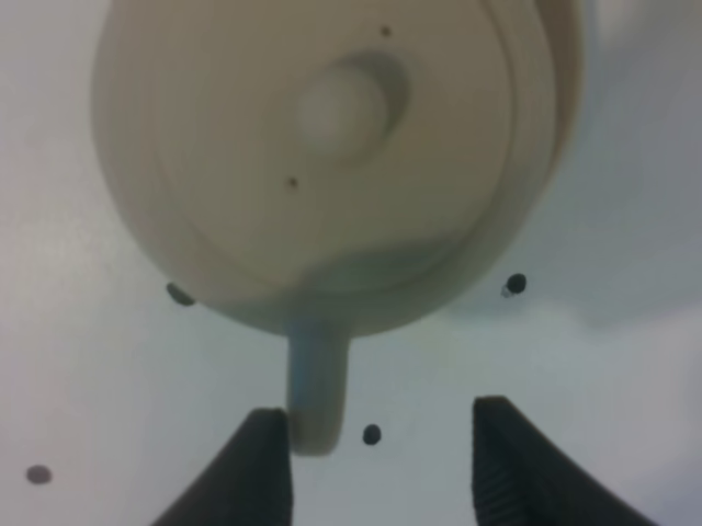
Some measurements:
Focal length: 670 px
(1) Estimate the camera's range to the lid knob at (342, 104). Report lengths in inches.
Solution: 6.4in
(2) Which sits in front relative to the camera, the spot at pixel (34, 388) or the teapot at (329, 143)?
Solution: the teapot at (329, 143)
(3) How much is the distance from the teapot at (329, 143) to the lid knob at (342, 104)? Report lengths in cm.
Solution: 1.0cm
